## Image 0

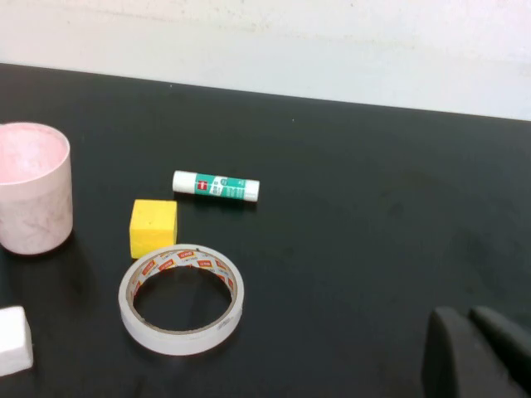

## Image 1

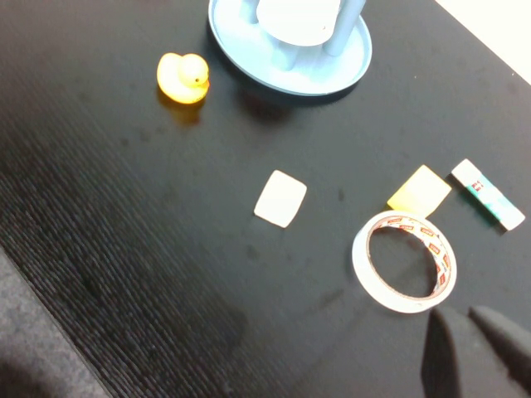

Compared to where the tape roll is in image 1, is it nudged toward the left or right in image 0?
Left.
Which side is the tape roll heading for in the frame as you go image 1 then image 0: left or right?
Left.
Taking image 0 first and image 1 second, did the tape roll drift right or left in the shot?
Right.
